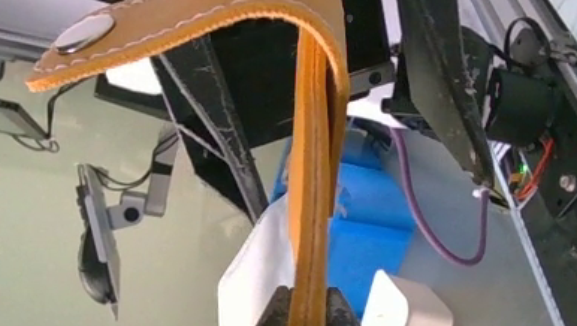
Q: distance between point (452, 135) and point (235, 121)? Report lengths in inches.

3.1

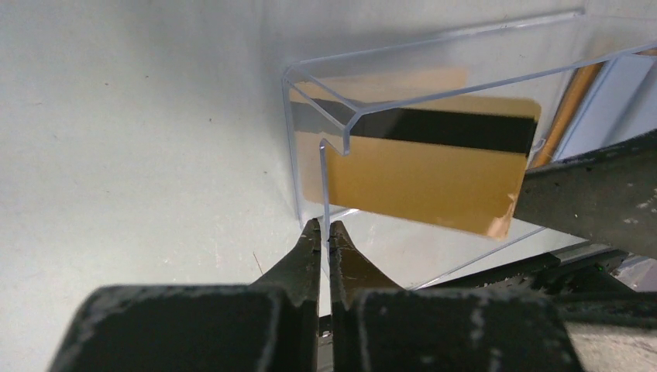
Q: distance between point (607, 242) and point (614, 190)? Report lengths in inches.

0.9

